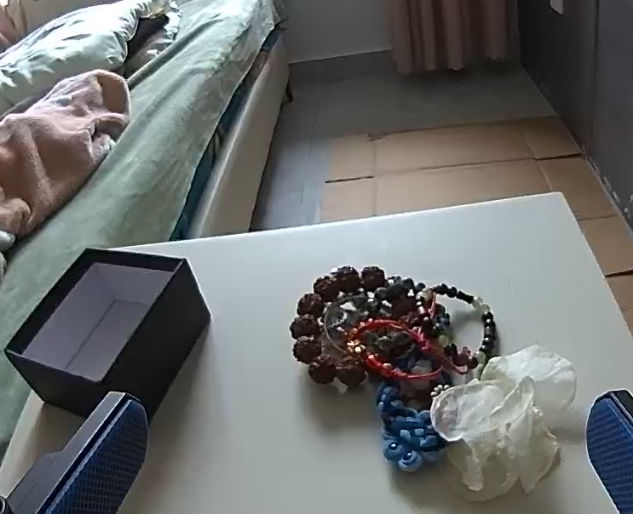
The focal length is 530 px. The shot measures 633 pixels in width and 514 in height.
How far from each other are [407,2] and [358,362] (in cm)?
149.4

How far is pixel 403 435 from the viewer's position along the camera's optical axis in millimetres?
271

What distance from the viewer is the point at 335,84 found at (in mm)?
1830

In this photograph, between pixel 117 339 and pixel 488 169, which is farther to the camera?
pixel 488 169

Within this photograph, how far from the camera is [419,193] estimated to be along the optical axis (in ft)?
4.038

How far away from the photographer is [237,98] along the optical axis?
1.140 m

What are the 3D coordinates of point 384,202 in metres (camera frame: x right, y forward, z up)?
(0.160, 1.232, 0.130)

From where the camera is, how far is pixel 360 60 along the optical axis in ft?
5.895

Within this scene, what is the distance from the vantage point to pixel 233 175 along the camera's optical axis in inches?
39.30

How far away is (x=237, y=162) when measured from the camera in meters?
1.020

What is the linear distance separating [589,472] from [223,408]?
0.225 m

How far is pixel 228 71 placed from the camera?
1036 millimetres

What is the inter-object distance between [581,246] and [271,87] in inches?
46.31

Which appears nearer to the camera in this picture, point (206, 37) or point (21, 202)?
point (21, 202)

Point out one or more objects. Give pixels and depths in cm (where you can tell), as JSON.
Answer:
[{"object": "box", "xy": [110, 334]}, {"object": "bed", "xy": [187, 71], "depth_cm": 89.1}]

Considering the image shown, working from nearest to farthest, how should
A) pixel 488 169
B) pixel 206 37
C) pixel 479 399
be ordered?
pixel 479 399 < pixel 206 37 < pixel 488 169

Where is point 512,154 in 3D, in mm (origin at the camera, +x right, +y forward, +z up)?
(505, 1280, 267)

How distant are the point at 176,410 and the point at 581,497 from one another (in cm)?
25.5
